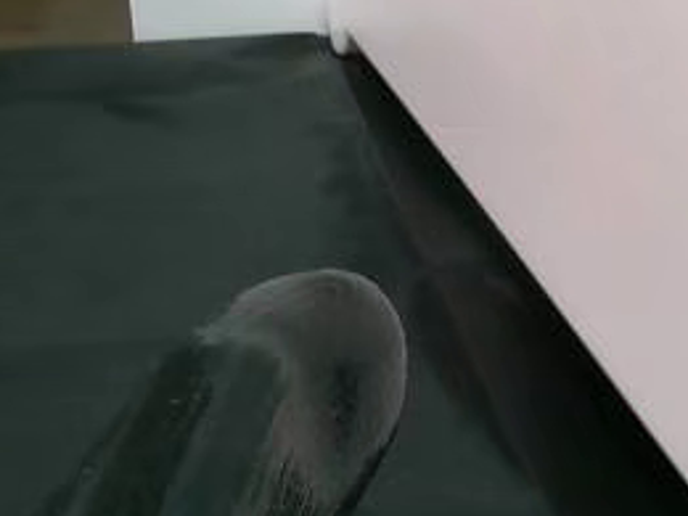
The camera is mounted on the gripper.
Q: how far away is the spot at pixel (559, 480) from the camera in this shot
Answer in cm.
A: 25.0
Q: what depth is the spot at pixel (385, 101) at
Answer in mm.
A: 488
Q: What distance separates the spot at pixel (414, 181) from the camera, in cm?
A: 41.1
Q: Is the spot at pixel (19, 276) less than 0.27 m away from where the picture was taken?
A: no
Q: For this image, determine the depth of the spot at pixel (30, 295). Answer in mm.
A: 342
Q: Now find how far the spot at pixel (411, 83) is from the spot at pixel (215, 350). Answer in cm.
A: 37.3
